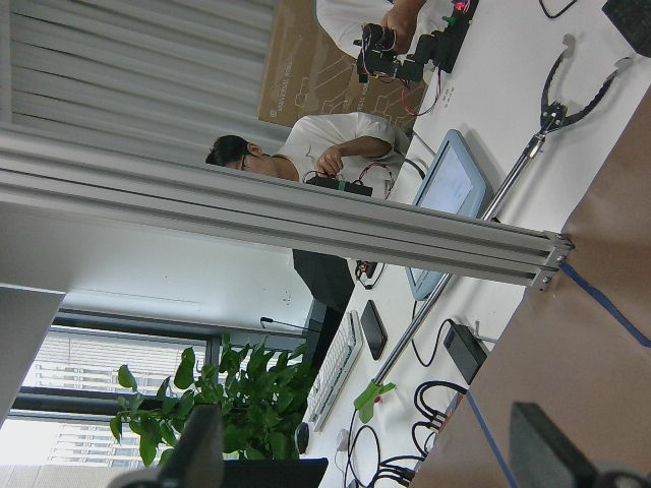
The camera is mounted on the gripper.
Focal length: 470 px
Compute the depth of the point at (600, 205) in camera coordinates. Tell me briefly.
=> Somewhere near 0.50 m.
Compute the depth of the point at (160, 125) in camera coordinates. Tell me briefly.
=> Somewhere near 3.18 m.
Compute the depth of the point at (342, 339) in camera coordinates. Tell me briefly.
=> Somewhere near 1.33 m.
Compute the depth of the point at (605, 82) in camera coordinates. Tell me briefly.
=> Somewhere near 0.61 m.
